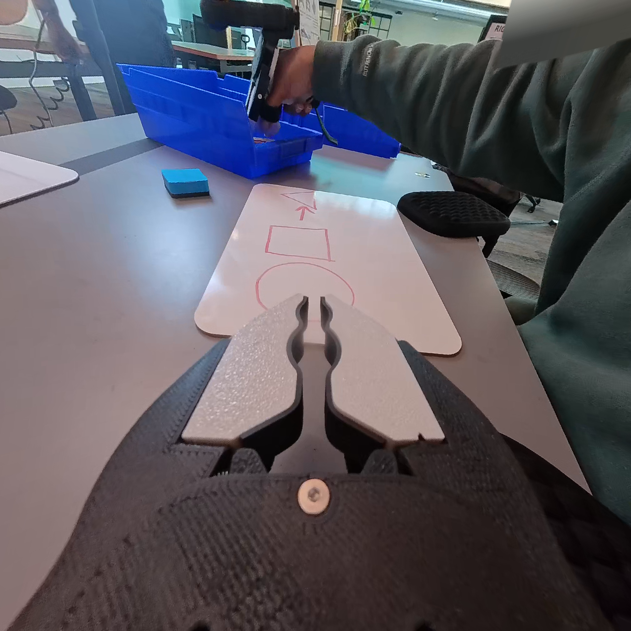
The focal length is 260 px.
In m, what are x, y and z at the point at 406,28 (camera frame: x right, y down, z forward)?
(1.704, -5.357, 4.946)

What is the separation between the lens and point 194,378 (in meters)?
0.08

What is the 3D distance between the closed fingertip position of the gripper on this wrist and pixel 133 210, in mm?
303

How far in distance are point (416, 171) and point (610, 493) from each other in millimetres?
636

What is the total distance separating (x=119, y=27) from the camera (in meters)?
1.15

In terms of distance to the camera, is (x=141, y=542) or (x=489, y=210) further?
(x=489, y=210)

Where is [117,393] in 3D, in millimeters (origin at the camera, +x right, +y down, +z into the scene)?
(-122, 48, 163)

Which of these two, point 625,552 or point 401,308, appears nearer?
point 625,552

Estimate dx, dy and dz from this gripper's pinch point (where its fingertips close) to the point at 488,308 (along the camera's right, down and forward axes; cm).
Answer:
(18.3, 0.1, 13.5)

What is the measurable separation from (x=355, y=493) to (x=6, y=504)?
0.17 meters

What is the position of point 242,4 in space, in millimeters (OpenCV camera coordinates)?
(-96, -406, 345)

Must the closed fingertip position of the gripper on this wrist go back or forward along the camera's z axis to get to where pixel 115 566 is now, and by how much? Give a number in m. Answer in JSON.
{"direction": "back", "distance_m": 0.103}

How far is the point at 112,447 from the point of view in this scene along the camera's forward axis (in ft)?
0.47

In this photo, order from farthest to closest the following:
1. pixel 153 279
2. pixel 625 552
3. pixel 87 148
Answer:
pixel 87 148
pixel 153 279
pixel 625 552

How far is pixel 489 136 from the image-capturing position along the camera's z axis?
0.32m

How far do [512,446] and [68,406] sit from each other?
0.862ft

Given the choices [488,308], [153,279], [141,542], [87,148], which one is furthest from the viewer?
[87,148]

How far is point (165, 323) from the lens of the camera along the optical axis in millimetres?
206

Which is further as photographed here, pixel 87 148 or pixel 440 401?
pixel 87 148

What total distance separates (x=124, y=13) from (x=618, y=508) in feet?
6.67

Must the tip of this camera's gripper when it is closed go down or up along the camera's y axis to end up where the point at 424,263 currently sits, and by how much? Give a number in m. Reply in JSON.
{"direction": "up", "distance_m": 0.054}

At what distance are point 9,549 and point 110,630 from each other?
0.452 feet

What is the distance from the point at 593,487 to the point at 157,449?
0.816 feet

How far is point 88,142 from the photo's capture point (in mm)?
454

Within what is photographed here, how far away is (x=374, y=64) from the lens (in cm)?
36.2

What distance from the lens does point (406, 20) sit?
4.90m

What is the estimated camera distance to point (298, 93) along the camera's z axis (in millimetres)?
422
